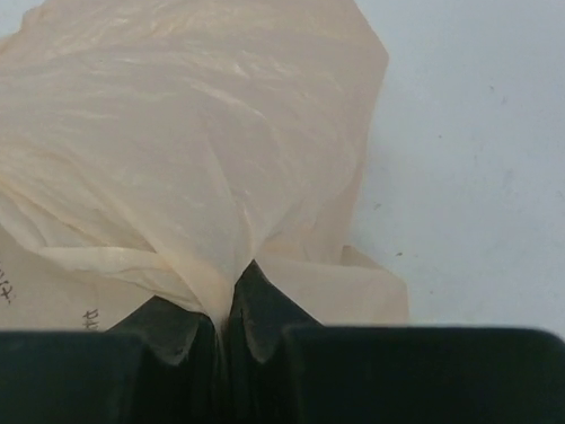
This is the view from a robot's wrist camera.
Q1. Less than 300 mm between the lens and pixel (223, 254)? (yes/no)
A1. Yes

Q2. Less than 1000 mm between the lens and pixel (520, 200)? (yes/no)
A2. Yes

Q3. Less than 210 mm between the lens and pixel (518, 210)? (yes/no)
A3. No

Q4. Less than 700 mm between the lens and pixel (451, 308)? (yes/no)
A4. Yes

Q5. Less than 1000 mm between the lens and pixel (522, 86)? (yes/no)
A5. Yes

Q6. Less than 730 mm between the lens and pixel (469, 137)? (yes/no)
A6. Yes

